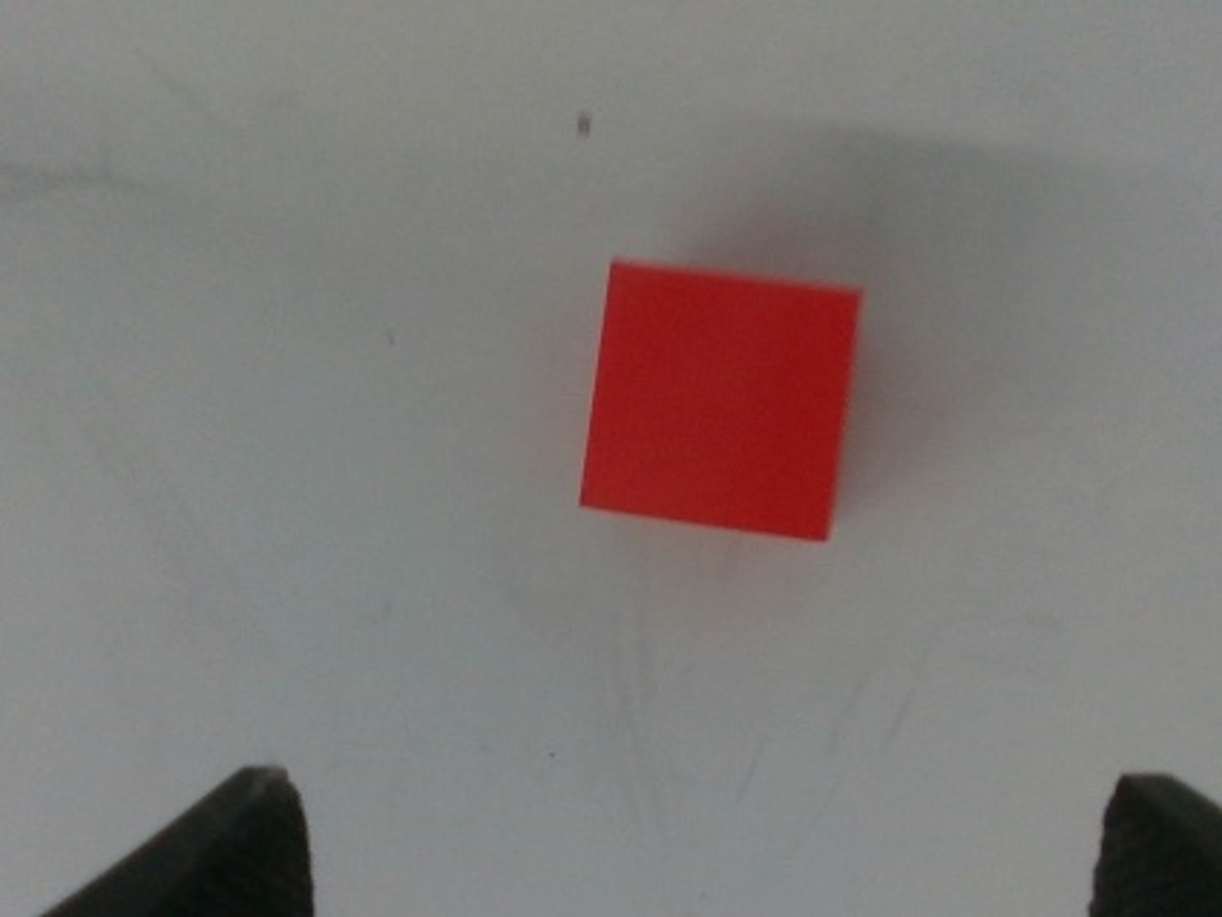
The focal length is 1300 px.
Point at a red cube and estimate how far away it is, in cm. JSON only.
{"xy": [723, 398], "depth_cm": 24.9}
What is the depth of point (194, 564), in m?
0.31
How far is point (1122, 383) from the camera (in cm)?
29.0
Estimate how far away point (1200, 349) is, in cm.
28.8
